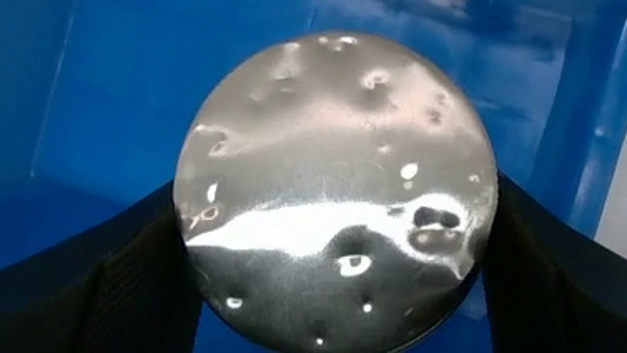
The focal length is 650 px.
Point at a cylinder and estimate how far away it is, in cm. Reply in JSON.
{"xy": [338, 183], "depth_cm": 11.2}
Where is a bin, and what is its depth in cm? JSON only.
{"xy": [0, 34], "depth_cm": 22.9}
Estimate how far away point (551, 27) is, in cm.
25.1
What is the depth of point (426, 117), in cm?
11.7
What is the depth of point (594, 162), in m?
0.195
